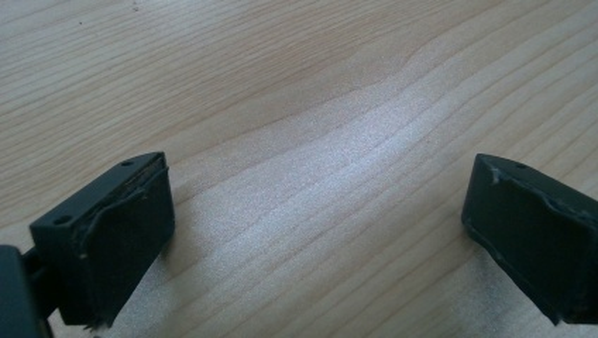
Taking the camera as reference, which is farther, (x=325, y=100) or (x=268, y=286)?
(x=325, y=100)

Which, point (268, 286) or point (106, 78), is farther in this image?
point (106, 78)

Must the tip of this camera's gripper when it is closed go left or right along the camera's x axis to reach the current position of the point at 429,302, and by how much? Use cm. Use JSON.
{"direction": "right", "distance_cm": 3.6}

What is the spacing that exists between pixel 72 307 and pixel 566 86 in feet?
0.686

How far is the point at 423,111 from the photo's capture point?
140 millimetres

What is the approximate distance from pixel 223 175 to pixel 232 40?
7.4cm

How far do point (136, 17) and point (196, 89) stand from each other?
0.059m

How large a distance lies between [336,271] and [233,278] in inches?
1.47

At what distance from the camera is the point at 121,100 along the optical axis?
138 mm

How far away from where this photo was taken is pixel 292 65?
0.149 metres

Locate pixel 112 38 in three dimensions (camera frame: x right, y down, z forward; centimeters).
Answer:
(-9.3, -6.5, 15.2)

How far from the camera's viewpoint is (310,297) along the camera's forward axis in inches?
4.24

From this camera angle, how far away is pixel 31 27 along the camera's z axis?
0.153m

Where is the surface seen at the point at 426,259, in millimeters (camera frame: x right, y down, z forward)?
(48, 34, 114)

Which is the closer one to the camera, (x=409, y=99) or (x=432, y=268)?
(x=432, y=268)

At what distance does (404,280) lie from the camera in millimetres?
111

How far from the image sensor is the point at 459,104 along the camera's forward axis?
0.142 metres

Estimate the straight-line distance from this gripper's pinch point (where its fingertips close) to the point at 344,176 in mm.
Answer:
17

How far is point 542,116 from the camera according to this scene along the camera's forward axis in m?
0.141

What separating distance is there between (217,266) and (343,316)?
4.8 centimetres

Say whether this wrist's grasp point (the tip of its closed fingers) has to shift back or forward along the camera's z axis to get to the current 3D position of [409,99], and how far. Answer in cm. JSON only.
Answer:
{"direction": "forward", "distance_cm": 3.0}

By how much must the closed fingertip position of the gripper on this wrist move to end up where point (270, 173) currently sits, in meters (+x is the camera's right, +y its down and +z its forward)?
(-0.022, -0.004, 0.013)

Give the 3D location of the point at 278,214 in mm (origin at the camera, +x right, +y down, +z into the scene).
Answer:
(-7, 18, 119)

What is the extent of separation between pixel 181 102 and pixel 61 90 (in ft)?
0.183

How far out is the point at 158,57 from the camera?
0.487 ft
